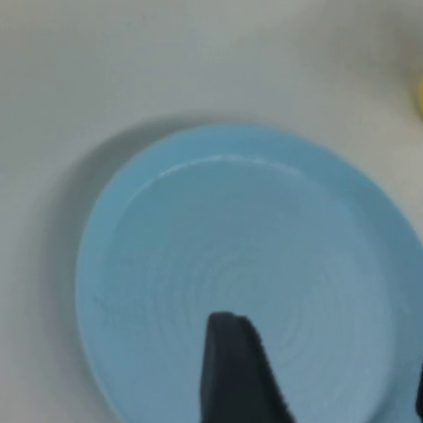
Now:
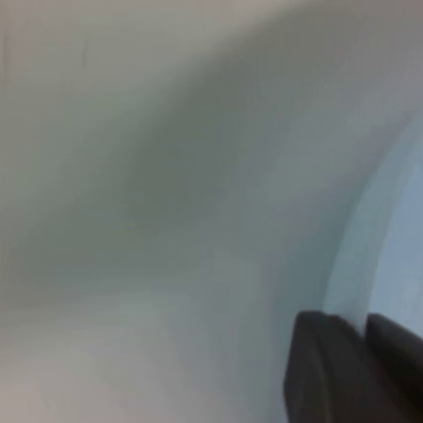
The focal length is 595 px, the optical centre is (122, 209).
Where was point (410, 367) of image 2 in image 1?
on the gripper
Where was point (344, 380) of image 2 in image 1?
on the gripper
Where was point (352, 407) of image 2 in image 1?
on the gripper
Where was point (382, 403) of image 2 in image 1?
on the gripper
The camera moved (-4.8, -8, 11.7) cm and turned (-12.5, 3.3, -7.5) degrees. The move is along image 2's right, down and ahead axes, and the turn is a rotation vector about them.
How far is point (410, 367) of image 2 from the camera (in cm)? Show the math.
Same point in image 1: it moves with the camera, so can't triangulate
Depth by eye ≈ 9.5 cm
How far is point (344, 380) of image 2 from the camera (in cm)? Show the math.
Same point in image 1: it moves with the camera, so can't triangulate
Depth by eye ≈ 8.8 cm
